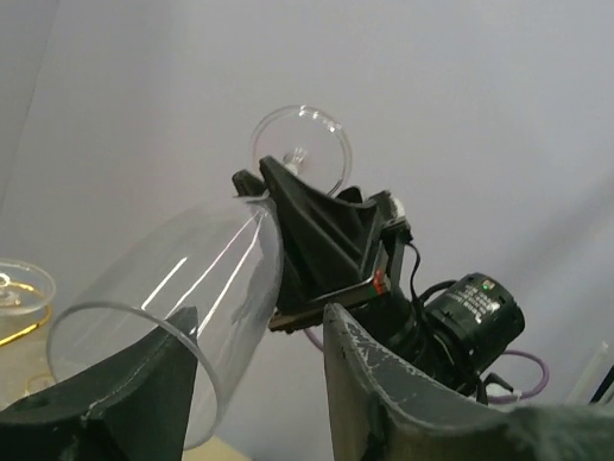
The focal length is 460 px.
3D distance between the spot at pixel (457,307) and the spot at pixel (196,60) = 60.3 cm.
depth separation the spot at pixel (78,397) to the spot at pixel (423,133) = 62.2 cm.
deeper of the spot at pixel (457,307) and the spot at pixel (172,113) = The spot at pixel (172,113).
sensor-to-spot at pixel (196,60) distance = 74.1 cm.
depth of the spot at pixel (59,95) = 80.0 cm.
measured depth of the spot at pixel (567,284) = 69.0 cm.
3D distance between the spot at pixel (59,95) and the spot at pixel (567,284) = 88.8 cm.
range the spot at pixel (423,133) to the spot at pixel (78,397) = 67.9 cm.
